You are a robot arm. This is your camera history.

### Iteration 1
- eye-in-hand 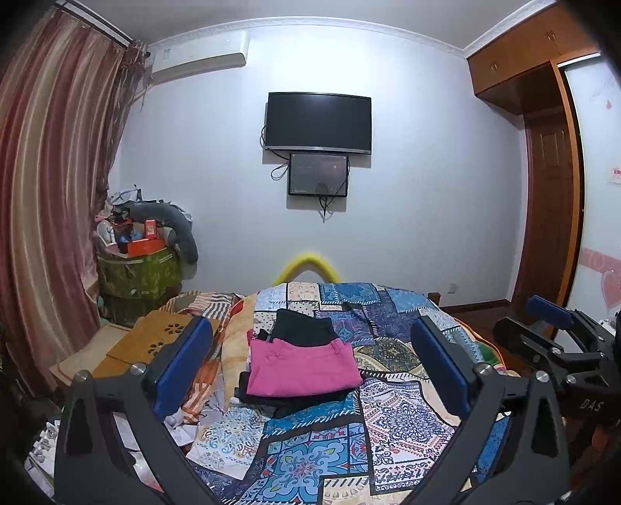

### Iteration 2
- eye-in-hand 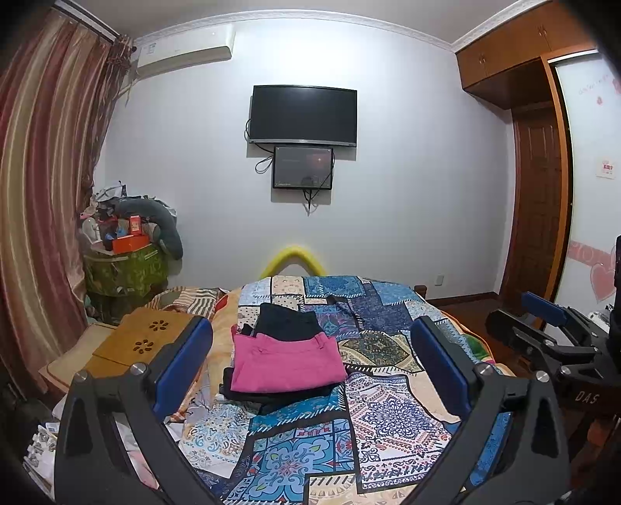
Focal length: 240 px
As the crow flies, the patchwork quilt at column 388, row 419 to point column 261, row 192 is 5.0 feet.
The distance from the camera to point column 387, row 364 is 1.7 feet.
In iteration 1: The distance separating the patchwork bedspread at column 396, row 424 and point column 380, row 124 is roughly 5.8 feet.
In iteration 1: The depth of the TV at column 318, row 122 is 4.8 feet.
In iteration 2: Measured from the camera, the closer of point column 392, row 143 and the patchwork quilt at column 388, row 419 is the patchwork quilt at column 388, row 419.
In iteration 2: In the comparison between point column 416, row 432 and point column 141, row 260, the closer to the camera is point column 416, row 432.
